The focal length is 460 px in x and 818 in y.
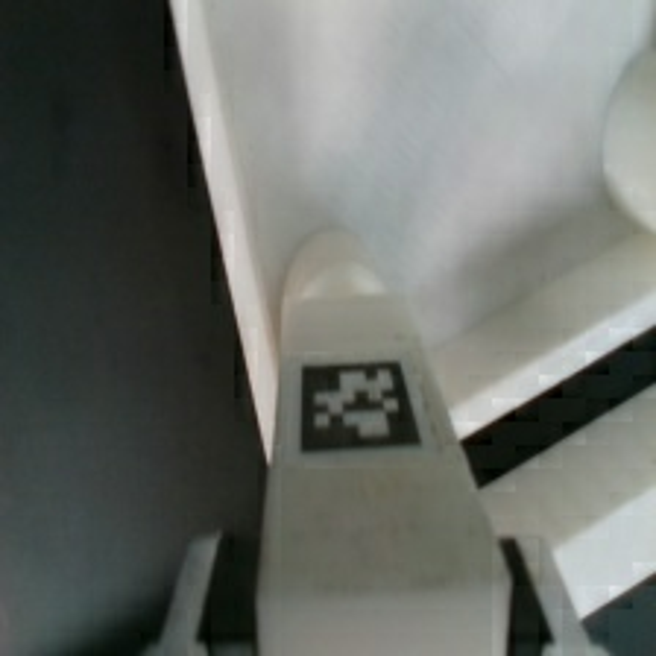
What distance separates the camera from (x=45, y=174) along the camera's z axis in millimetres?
137

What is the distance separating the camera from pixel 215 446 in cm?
16.0

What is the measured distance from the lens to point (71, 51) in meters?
0.132

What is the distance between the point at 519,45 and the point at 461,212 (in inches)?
1.38

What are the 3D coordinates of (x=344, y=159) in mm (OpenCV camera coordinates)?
(4, -30, 149)

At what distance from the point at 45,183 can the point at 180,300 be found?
0.042 m

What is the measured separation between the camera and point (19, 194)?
0.137m

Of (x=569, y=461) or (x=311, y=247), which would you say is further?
(x=569, y=461)

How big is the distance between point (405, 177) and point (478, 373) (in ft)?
0.143

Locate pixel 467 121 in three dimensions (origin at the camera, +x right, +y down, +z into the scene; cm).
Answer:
(4.4, -3.7, 15.3)

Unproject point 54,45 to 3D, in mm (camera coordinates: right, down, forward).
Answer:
(-79, -44, 131)

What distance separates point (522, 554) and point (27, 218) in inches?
5.60

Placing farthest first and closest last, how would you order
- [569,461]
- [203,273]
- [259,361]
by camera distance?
[569,461] > [203,273] > [259,361]

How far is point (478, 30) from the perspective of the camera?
0.149 metres

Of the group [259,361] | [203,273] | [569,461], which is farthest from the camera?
[569,461]

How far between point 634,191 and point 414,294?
0.074 m

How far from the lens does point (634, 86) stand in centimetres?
15.6

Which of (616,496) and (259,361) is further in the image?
(616,496)

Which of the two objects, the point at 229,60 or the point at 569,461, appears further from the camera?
the point at 569,461

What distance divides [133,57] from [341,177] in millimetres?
65

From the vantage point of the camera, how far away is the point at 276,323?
0.504 ft

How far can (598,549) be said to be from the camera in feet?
0.511

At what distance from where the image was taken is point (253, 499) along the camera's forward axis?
166 mm
